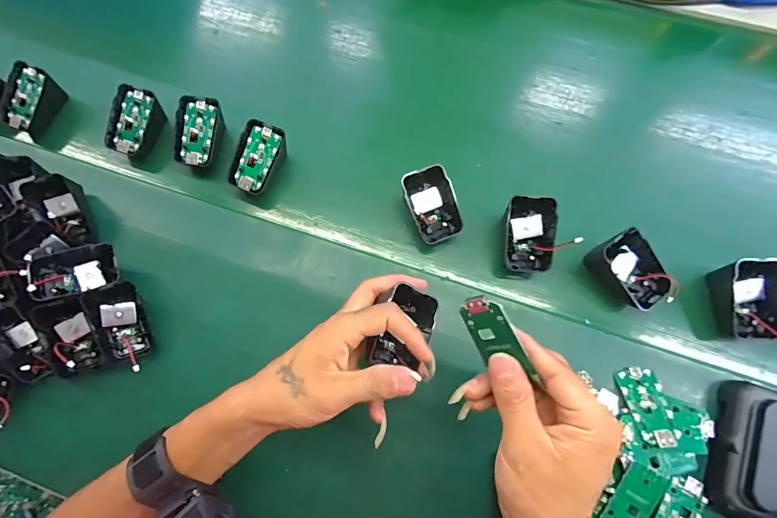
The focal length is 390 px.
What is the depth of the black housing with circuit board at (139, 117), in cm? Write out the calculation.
Edge pixels: (147, 89), (121, 154)
Actual size ≈ 7.4 cm
Size in the image = √((147 - 121)² + (154 - 89)²) = 70 px
Depth = focal length · actual size / size in the image = 390 · 7.4 / 70 = 41.2 cm
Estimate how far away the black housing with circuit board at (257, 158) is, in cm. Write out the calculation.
Edge pixels: (270, 125), (246, 194)
Actual size ≈ 7.6 cm
Size in the image = √((270 - 246)² + (194 - 125)²) = 73 px
Depth = focal length · actual size / size in the image = 390 · 7.6 / 73 = 40.6 cm
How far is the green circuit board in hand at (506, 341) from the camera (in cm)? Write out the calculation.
Edge pixels: (486, 299), (534, 386)
Actual size ≈ 6.6 cm
Size in the image = √((534 - 486)² + (386 - 299)²) = 99 px
Depth = focal length · actual size / size in the image = 390 · 6.6 / 99 = 26.0 cm
